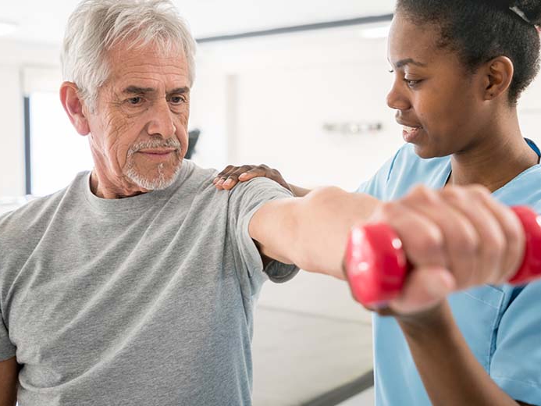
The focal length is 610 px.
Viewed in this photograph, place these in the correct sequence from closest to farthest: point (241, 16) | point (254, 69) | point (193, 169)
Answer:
point (193, 169)
point (241, 16)
point (254, 69)

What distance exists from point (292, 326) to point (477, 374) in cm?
165

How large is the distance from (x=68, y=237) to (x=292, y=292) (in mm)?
1580

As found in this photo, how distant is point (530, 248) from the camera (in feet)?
1.49

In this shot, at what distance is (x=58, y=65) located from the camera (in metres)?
7.35

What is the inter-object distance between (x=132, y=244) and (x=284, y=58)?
22.6ft

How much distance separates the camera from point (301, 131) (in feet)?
25.7

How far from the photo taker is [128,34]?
114 centimetres

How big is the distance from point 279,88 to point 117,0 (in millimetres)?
6978

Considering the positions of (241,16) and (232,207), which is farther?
(241,16)

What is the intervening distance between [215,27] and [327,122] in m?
1.89

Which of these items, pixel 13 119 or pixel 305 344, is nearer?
pixel 305 344

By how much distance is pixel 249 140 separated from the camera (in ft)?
27.5

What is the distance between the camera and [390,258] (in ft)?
1.34

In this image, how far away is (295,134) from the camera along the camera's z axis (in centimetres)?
789

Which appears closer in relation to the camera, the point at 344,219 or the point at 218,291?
the point at 344,219

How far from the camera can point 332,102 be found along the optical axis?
751 cm

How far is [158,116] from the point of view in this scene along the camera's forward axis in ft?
3.86

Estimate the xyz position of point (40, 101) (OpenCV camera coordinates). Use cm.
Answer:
(-277, -122, 729)

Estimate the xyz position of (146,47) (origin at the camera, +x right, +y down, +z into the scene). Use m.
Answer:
(-0.23, -0.29, 1.14)

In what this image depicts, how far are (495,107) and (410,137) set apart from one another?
0.15 m

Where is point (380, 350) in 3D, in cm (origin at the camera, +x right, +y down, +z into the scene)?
(22, 29, 120)

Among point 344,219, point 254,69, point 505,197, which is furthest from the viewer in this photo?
point 254,69
